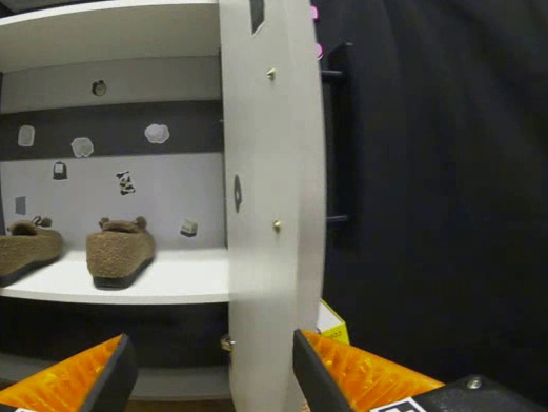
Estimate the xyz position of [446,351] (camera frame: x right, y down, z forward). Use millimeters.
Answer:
(567, 517, 862)

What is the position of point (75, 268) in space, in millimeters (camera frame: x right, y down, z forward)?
(-338, 131, 501)

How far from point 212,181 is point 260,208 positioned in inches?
19.06

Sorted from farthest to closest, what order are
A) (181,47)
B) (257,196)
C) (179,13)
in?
(181,47) > (179,13) > (257,196)

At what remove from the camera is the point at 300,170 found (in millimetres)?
159

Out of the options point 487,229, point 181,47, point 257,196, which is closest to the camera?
point 257,196

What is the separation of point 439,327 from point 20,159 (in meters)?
1.247

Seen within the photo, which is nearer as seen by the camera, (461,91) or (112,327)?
(112,327)

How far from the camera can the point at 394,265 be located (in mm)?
979

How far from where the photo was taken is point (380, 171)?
0.932m

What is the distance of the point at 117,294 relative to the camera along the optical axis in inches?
16.34

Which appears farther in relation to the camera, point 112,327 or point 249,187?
point 112,327

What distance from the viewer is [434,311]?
0.910 metres

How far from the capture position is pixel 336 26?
2.926 ft

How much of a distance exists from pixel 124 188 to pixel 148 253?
208mm

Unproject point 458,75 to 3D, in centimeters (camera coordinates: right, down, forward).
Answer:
(57.7, -41.3, 82.6)

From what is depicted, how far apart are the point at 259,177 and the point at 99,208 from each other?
546mm

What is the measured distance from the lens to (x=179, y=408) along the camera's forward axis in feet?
1.788

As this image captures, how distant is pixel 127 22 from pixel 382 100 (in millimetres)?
754

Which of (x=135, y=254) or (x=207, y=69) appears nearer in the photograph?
(x=135, y=254)

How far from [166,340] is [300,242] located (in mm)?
572

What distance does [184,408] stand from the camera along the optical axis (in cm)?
54.7

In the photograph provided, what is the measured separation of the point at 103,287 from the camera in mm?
432
